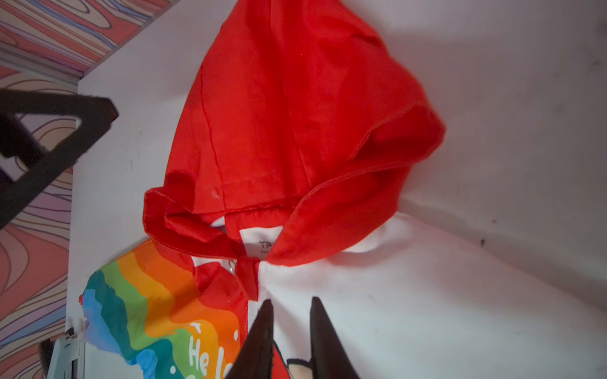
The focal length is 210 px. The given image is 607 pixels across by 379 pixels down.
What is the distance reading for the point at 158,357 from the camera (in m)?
0.258

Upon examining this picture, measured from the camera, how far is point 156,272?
266 mm

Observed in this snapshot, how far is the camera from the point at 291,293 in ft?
0.579

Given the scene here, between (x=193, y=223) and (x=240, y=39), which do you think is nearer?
(x=240, y=39)

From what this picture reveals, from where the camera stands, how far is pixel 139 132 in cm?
34.9

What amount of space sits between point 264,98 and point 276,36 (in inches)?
1.84

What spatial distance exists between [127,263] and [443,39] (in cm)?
41.2

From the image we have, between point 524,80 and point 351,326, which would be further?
point 351,326

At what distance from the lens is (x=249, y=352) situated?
0.214 ft

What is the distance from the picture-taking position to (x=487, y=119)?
0.406 ft

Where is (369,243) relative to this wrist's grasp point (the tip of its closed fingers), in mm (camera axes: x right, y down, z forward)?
(52, -15, 55)

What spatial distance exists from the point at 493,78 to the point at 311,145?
0.115m

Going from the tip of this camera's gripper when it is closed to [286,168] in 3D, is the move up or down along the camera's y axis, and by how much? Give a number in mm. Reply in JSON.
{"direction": "up", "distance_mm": 66}

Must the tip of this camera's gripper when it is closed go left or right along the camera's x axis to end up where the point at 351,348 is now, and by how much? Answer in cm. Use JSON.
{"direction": "right", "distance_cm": 3.9}

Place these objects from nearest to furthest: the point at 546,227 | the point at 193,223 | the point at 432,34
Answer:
the point at 546,227
the point at 432,34
the point at 193,223

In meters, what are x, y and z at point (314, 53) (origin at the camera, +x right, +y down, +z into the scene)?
(0.015, -0.095, 0.160)

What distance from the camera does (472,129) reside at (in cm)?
12.7

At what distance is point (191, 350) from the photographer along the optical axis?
0.783 feet

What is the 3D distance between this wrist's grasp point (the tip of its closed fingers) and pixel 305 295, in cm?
8.0

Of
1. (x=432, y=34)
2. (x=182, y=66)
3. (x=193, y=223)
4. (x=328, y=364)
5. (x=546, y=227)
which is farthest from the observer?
(x=182, y=66)

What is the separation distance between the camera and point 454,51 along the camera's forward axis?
0.134 metres

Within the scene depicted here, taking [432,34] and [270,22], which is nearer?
[432,34]

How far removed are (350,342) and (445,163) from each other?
0.130 metres

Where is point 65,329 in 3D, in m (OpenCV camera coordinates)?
(-0.519, 0.296, 0.479)

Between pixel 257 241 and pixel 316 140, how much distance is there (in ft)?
0.322

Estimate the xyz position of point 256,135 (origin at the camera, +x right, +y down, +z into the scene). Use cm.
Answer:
(-3.1, -4.1, 17.1)

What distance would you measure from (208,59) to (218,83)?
0.082 ft
